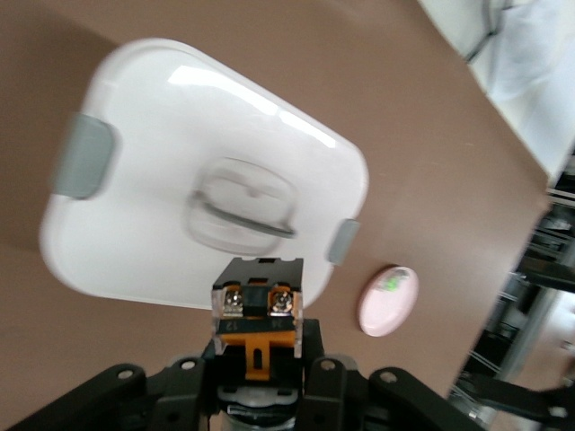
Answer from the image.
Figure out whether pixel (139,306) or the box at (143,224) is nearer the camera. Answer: box at (143,224)
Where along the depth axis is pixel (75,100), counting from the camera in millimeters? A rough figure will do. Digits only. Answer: 381
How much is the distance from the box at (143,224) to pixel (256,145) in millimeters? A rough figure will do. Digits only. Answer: 132
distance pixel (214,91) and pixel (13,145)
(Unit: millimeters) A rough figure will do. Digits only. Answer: 234
